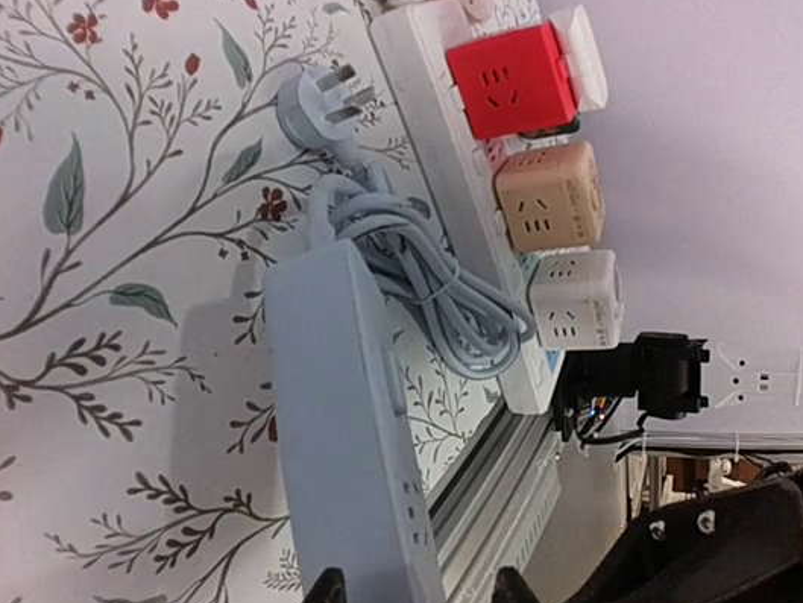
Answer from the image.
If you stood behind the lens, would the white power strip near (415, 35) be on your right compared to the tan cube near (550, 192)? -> no
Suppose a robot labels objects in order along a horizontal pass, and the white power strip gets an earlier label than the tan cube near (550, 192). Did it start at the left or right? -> left
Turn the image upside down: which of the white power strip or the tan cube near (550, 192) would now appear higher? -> the tan cube
